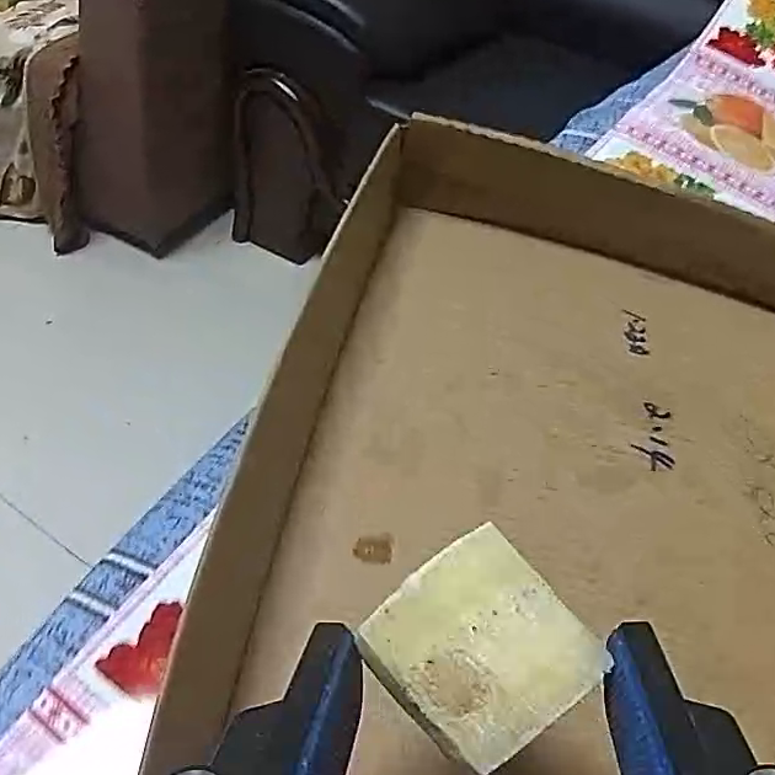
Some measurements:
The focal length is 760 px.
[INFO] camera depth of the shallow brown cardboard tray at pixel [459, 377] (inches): 9.6
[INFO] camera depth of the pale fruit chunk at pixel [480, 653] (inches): 4.2
